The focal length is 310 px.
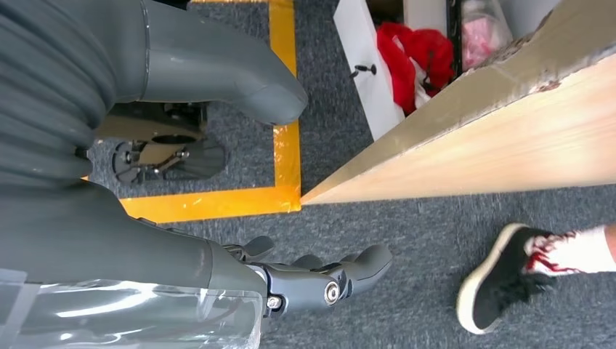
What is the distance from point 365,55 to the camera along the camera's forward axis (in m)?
0.787

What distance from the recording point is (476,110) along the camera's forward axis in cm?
10.2

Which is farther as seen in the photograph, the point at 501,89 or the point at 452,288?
the point at 452,288

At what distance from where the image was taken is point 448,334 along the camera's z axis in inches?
32.93

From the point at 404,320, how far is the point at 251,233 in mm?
466

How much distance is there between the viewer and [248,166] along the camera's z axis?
2.728 feet

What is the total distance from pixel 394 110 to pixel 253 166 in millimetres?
383

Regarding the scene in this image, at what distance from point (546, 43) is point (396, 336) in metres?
0.889

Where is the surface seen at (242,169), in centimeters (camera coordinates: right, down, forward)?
(-17.0, -2.4, 82.9)

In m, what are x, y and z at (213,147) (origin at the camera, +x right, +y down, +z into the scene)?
(-0.243, -0.080, 0.814)

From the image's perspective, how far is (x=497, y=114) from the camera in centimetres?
9.8

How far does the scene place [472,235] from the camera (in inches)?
34.43

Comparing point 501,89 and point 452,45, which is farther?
point 452,45

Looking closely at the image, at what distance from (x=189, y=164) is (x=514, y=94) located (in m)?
0.794

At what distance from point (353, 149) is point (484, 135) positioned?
29.39 inches

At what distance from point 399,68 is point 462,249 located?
1.712 ft

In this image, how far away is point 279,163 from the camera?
0.842 meters

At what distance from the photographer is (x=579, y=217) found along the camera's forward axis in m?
0.918

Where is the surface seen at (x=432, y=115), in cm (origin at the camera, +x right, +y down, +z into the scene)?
(5.2, -2.6, 13.0)

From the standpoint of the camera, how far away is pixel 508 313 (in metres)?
0.860
